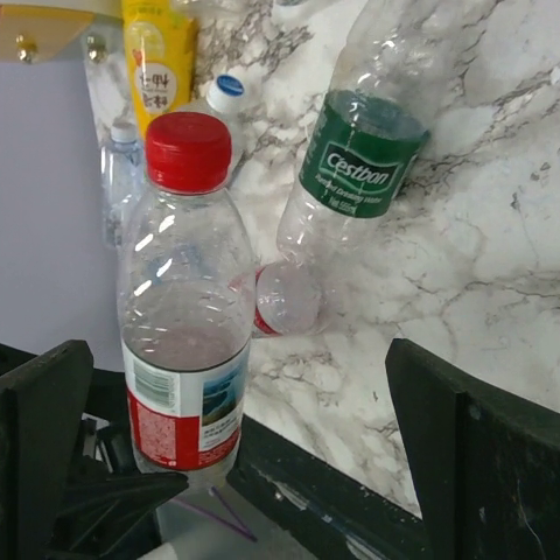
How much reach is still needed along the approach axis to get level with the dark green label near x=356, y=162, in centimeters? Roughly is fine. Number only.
17
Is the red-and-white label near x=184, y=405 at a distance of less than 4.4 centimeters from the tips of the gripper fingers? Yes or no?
no
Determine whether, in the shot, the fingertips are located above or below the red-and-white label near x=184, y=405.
above
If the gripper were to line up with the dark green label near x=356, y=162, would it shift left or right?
right
